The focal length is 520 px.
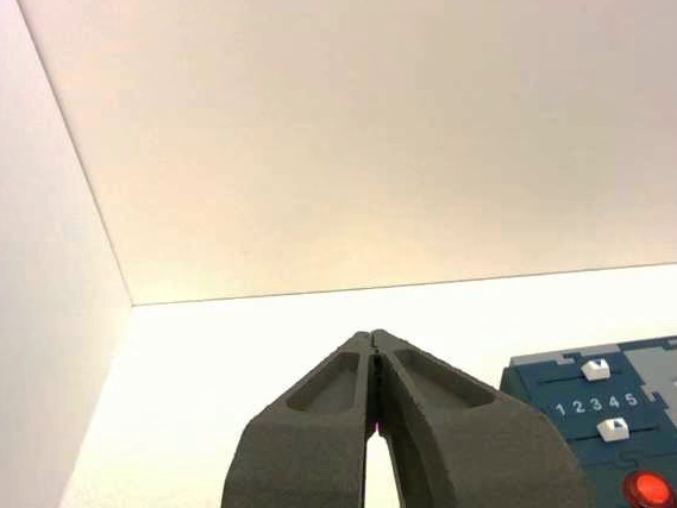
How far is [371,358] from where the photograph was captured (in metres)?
0.12

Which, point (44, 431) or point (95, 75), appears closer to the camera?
point (44, 431)

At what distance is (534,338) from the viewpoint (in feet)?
1.88

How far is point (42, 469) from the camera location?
17.55 inches

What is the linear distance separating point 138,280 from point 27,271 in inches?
7.53

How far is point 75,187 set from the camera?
0.55 meters

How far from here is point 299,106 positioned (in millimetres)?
531

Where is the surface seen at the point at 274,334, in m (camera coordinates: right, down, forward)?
(-0.075, 0.095, 0.601)

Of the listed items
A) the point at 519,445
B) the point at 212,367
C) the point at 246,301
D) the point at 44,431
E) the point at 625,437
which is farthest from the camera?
the point at 246,301

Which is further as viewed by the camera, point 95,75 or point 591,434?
point 95,75

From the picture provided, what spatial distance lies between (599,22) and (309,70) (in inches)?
11.20

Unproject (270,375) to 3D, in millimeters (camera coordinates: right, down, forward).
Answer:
(-73, 131, 554)

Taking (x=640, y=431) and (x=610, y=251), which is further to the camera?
(x=610, y=251)

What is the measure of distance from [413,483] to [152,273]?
1.927ft

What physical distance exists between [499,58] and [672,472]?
39.2cm

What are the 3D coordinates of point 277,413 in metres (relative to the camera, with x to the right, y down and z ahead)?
(-0.010, 0.028, 0.088)

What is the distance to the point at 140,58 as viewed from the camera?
49.6cm

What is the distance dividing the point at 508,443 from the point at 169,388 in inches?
20.75

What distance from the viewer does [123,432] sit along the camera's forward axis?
50.9 centimetres

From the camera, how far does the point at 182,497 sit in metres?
0.45

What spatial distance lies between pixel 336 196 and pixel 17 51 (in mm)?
338

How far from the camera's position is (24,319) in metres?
0.44

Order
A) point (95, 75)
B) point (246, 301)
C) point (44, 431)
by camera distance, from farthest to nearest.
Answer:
point (246, 301)
point (95, 75)
point (44, 431)
